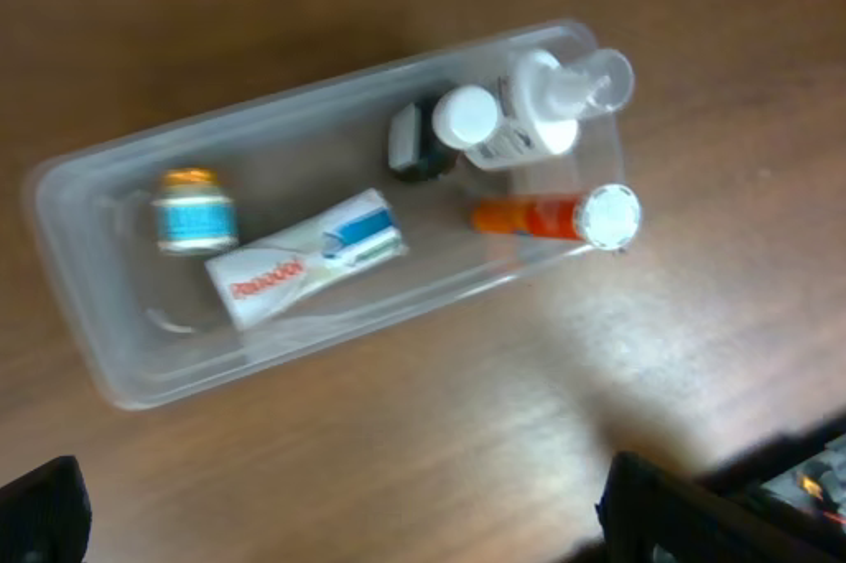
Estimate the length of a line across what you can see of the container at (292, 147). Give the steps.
Physical size ≈ 17.6 cm
Edges: (299, 88), (374, 329)
Apparent size = √((374 − 299)² + (329 − 88)²) = 252 px
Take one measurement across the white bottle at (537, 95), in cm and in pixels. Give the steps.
Physical size ≈ 5.4 cm
Edges: (512, 66), (575, 141)
Apparent size = √((575 − 512)² + (141 − 66)²) = 98 px
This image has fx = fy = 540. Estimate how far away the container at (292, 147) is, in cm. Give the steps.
Distance from the camera = focal length × physical size / apparent size = 540 × 17.6 / 252 = 37.7 cm
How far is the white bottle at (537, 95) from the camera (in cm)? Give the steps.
Distance from the camera = focal length × physical size / apparent size = 540 × 5.4 / 98 = 29.8 cm
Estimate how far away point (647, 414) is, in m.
0.467
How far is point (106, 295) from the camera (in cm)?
31.6
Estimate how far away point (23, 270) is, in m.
0.343
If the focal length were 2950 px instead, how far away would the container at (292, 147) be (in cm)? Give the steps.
Distance from the camera = focal length × physical size / apparent size = 2950 × 17.6 / 252 = 206.0 cm
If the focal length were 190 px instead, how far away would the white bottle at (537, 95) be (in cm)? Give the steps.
Distance from the camera = focal length × physical size / apparent size = 190 × 5.4 / 98 = 10.5 cm
